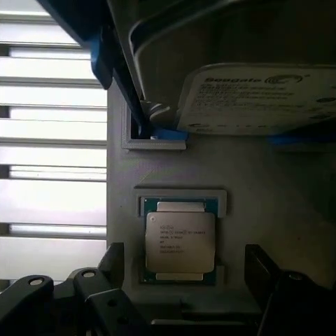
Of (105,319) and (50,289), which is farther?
(50,289)

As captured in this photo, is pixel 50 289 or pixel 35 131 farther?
pixel 35 131

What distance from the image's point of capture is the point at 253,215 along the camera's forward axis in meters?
0.180

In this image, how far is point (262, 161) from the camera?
0.178 meters

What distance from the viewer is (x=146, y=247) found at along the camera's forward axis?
166 mm

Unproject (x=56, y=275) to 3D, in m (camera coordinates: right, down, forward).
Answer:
(-0.077, 0.074, 0.187)

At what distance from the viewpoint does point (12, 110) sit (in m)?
0.183

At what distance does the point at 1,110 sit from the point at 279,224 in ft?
0.656

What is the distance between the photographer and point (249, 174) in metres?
0.178

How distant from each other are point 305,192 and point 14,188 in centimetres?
19.4

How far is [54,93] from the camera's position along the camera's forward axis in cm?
18.1

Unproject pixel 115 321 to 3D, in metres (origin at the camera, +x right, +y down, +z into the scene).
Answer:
(-0.014, 0.040, 0.071)

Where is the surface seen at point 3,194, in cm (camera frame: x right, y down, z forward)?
(-11.2, 1.8, 18.3)

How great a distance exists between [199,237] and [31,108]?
0.139 meters

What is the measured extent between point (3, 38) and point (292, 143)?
19.6 cm

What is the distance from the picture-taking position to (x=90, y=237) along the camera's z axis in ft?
0.612

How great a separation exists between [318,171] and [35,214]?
0.190m

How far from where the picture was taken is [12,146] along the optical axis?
0.598 ft

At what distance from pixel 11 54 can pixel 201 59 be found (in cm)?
17.8

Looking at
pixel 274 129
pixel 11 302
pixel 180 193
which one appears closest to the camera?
pixel 11 302

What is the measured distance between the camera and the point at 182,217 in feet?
0.544

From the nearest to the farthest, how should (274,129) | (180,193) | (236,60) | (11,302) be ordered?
(236,60) → (11,302) → (274,129) → (180,193)

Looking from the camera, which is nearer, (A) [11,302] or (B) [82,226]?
(A) [11,302]
